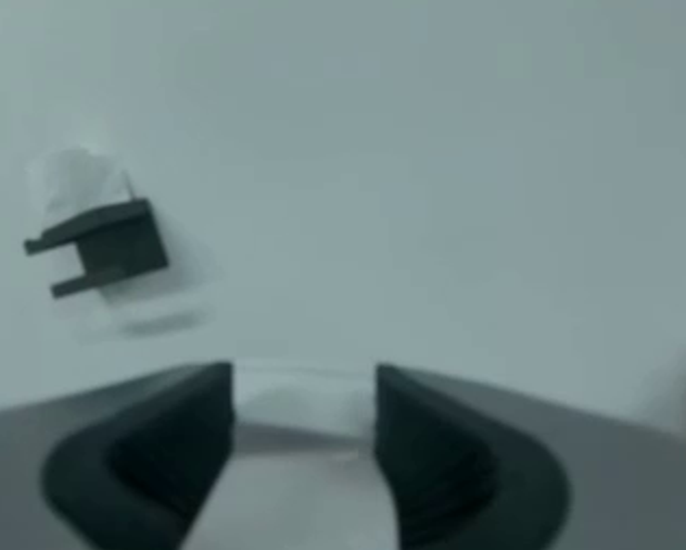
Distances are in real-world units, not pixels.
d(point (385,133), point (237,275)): 0.24 m
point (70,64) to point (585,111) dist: 0.69 m
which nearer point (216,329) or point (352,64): Point (352,64)
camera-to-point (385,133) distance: 0.33 m
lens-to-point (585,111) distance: 0.30 m
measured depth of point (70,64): 0.32 m
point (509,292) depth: 0.37 m
